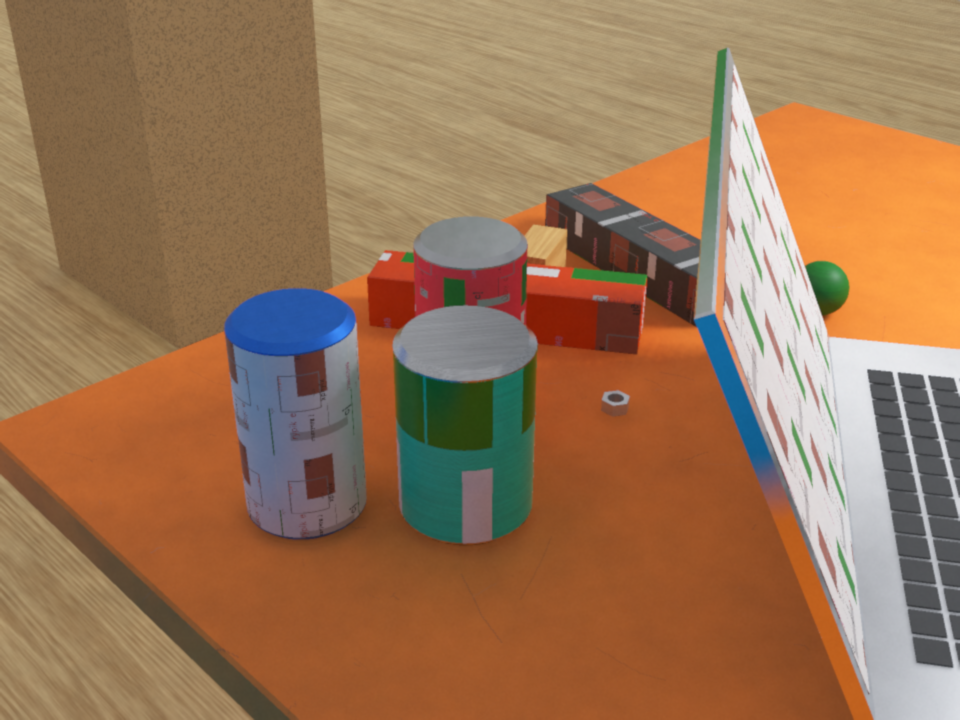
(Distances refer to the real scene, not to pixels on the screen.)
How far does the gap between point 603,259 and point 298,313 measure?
0.366 m

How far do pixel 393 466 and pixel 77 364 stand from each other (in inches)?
64.85

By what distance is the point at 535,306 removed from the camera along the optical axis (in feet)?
2.572

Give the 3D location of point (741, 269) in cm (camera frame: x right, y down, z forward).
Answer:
(11.2, -3.9, 49.4)

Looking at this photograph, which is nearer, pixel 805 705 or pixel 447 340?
pixel 805 705

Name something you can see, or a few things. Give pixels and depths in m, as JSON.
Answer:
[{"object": "nut", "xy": [615, 403], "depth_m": 0.719}, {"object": "can", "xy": [298, 411], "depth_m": 0.571}]

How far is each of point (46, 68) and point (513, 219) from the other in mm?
1531

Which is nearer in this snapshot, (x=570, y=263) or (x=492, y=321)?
(x=492, y=321)

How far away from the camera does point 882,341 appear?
2.636 ft

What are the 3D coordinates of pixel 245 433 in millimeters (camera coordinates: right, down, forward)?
(-121, 38, 591)

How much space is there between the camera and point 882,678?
51.7cm

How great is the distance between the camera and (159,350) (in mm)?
2208

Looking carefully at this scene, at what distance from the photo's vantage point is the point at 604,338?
0.785 meters

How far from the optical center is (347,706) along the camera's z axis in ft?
1.700

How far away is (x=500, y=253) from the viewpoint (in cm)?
64.2

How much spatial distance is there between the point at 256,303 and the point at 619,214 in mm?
389

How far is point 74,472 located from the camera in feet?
2.197
